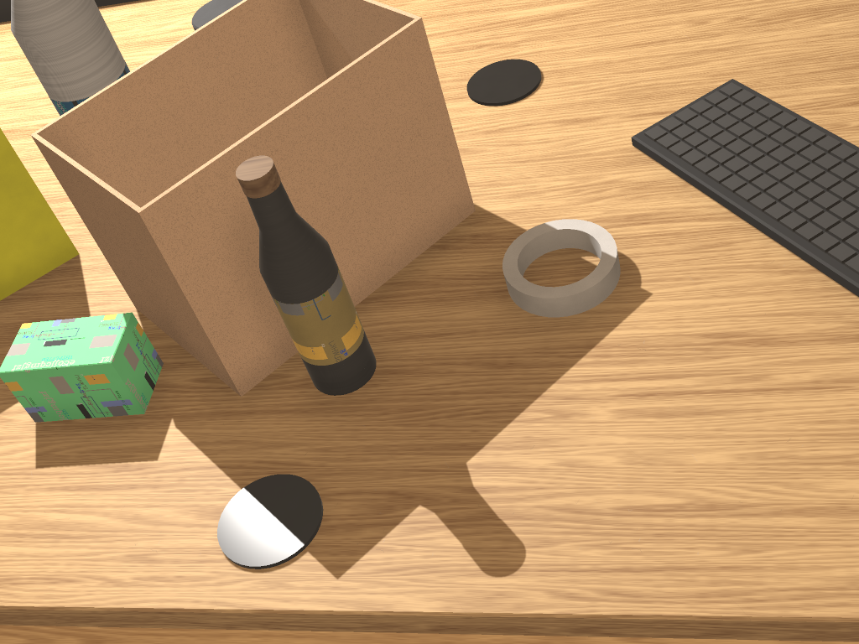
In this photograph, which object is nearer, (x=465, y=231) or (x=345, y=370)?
(x=345, y=370)

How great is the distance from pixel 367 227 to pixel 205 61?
9.07 inches

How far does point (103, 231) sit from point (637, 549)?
0.548 meters

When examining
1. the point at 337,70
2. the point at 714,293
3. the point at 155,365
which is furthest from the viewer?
the point at 337,70

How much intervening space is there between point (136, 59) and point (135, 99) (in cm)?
53.0

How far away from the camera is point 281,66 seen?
1.107 metres

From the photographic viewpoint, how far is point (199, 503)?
0.913 meters

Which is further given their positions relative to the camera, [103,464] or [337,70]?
[337,70]

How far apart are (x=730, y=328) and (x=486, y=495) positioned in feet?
0.818

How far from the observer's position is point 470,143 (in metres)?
1.176

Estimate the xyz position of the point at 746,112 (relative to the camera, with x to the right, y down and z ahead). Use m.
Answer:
(0.310, -0.205, 1.071)

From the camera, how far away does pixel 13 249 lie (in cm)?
116.4

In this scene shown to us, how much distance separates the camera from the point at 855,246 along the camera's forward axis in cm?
91.2

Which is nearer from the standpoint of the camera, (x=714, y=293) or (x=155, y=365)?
(x=714, y=293)

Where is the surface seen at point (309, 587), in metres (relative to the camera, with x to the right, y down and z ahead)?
(-0.090, 0.201, 0.827)

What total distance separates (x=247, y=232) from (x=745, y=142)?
482 millimetres

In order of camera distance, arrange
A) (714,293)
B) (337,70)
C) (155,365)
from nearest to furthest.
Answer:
(714,293), (155,365), (337,70)

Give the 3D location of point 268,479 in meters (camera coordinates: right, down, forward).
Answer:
(-0.133, 0.131, 0.907)

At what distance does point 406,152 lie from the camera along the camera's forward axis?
3.275ft

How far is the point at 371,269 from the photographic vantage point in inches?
40.61

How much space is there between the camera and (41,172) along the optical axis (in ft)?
4.441

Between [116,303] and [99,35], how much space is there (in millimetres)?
273

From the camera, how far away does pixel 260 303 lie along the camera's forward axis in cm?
95.8
